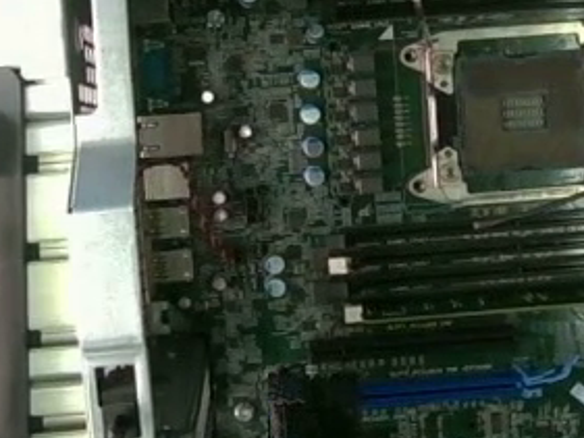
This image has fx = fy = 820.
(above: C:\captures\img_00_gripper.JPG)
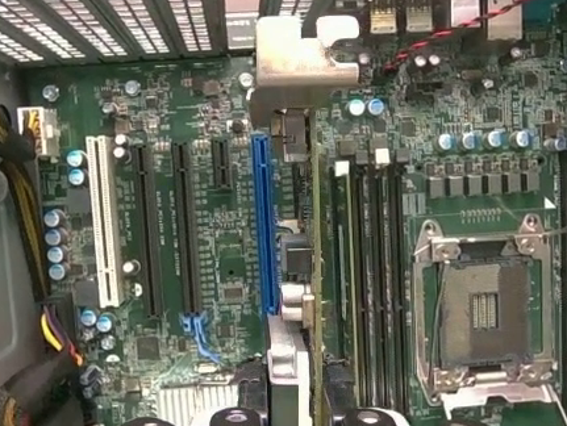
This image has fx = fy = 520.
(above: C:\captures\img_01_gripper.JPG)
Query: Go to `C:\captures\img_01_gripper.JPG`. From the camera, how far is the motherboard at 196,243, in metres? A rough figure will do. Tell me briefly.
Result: I'd say 0.27 m.
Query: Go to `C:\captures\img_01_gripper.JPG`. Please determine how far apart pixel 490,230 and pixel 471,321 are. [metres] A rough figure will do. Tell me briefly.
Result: It's about 0.05 m.
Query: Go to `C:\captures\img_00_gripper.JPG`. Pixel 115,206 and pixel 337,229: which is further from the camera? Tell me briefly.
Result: Pixel 337,229, I'd say.
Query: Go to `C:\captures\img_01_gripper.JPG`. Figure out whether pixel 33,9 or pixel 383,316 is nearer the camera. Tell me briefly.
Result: Pixel 33,9, I think.
